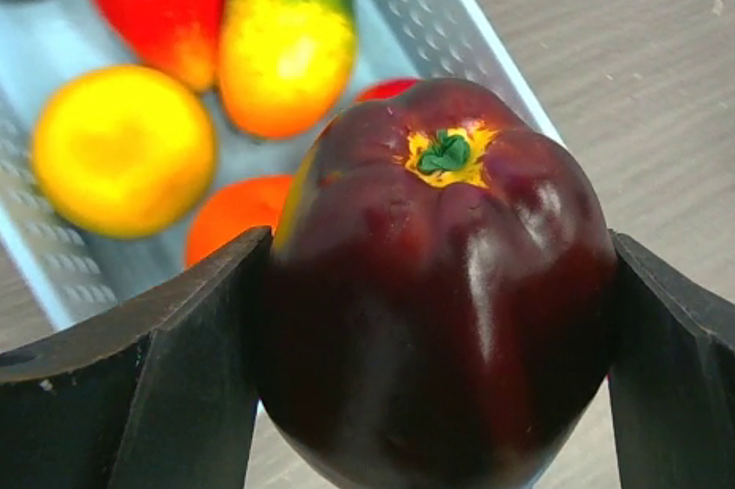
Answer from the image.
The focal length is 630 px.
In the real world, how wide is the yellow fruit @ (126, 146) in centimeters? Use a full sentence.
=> Measured across, the yellow fruit @ (126, 146) comes to 7.3cm.
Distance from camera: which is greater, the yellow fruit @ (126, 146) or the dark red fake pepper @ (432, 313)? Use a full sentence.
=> Out of the yellow fruit @ (126, 146) and the dark red fake pepper @ (432, 313), the one further from the camera is the yellow fruit.
